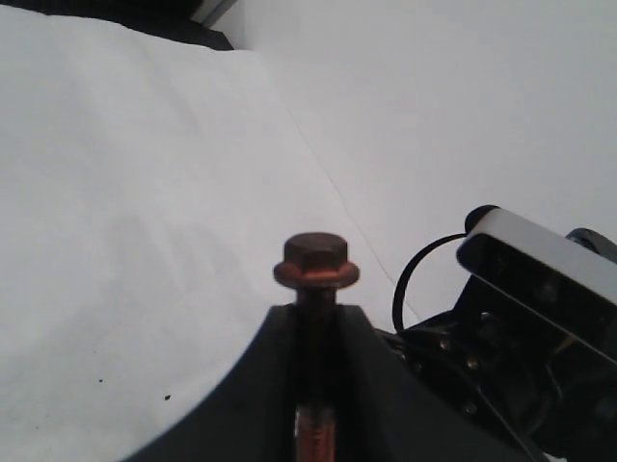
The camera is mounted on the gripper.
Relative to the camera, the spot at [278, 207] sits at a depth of 0.596 meters.
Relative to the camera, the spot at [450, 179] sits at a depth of 0.671 meters.
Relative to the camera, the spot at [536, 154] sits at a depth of 0.617 meters.
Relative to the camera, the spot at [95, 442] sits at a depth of 0.284 meters.
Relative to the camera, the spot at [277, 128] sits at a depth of 0.717 meters.
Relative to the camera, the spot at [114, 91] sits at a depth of 0.467 meters.
